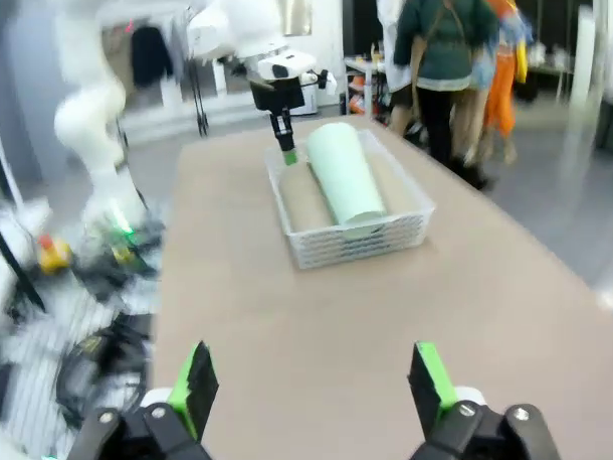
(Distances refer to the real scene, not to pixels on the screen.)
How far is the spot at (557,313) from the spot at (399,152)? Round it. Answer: Roughly 55 centimetres
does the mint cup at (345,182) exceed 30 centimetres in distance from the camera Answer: Yes
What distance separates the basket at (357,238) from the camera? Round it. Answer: Roughly 49 centimetres
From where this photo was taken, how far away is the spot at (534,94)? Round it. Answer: Roughly 438 centimetres
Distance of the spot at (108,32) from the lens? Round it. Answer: Roughly 306 centimetres
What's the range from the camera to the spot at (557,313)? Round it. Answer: Roughly 39 centimetres
